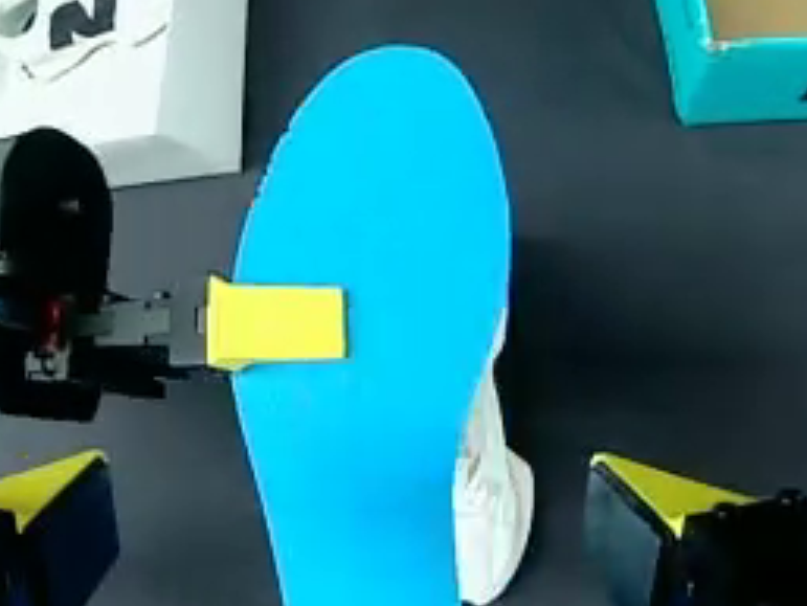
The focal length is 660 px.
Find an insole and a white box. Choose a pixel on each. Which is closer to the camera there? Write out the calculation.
Insole: at (384, 189), depth ≈ 21.2 cm
White box: at (161, 111), depth ≈ 49.3 cm
Comparison: 21.2 < 49.3
Closer to the camera: insole
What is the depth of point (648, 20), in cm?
51.0
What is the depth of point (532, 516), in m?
0.479
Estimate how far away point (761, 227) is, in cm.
45.4
